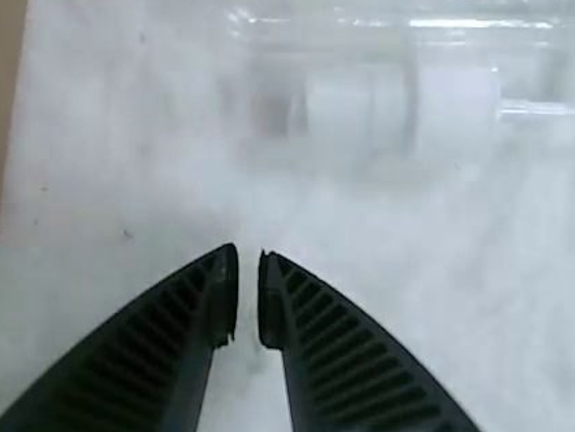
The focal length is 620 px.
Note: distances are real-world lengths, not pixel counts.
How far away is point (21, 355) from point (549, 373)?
12.1 centimetres

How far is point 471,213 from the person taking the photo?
0.488 ft

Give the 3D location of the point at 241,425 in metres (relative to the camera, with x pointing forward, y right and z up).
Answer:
(0.139, -0.010, -0.047)

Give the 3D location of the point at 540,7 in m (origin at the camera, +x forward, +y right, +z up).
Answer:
(0.151, 0.062, 0.051)

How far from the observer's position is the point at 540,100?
15.1 cm

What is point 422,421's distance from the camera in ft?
0.29

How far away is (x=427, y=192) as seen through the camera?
14.8cm

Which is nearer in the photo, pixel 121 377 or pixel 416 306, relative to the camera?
pixel 121 377

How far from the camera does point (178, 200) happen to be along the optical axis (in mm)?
141

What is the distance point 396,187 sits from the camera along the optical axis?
14.7cm

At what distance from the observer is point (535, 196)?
0.15 meters

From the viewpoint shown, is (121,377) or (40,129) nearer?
(121,377)

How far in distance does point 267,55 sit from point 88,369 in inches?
3.24

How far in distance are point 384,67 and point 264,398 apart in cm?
7.7

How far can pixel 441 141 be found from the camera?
0.13 meters

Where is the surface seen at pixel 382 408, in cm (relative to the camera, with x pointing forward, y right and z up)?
(9.1, 1.4, -2.8)

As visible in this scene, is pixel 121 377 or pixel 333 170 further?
pixel 333 170

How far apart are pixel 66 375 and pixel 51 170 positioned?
0.06 meters

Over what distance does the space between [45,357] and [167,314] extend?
4.3cm

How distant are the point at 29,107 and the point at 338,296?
0.268 ft

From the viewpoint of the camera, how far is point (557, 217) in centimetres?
15.1
